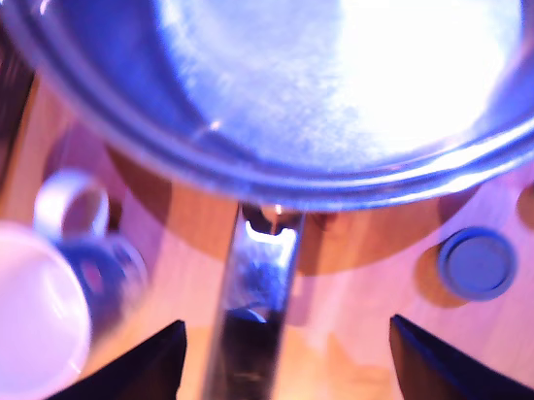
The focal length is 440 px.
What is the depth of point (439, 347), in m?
0.108
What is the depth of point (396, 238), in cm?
25.5
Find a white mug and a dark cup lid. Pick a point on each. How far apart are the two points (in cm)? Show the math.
White mug: at (31, 299), depth: about 23.8 cm
Dark cup lid: at (478, 261), depth: about 22.1 cm
Gap in the image plane: about 23.4 cm
Depth gap = 23.8 - 22.1 = 1.7 cm
Straight-line distance = sqrt(gap in the image plane^2 + depth gap^2) = sqrt(23.4^2 + 1.7^2) = 23.5 cm
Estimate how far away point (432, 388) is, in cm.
10.3
